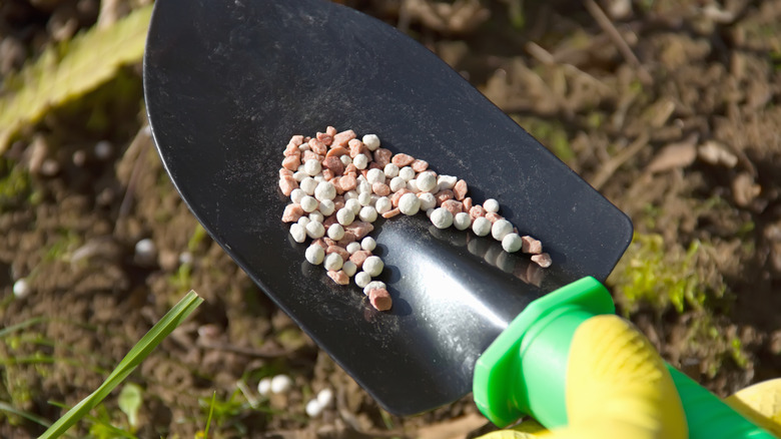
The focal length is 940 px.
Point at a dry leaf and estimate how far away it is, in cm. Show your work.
Location: (674, 156)
Opposite edges: (646, 169), (696, 140)
Size in pixels = √((696 − 646)² + (169 − 140)²) = 58 px
Physical size ≈ 1.5 cm
Distance from the camera = focal length × physical size / size in pixels = 940 × 1.5 / 58 = 24.3 cm
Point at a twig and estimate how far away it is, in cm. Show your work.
Location: (566, 65)
Opposite edges: (526, 45), (610, 89)
Size in pixels = √((610 − 526)² + (89 − 45)²) = 95 px
Physical size ≈ 2.7 cm
Distance from the camera = focal length × physical size / size in pixels = 940 × 2.7 / 95 = 26.7 cm
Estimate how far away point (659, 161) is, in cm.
24.4
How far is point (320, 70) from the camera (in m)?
0.211
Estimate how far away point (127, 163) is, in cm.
25.5
